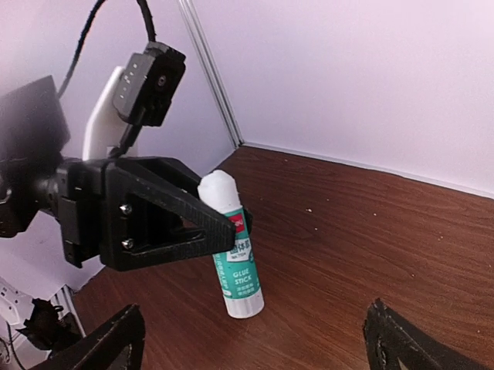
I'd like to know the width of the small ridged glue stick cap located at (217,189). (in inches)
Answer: About 0.8 inches.
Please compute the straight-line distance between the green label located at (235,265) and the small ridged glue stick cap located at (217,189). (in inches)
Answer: Roughly 1.7 inches.
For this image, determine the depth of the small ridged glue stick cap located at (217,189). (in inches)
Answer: Close to 5.5 inches.
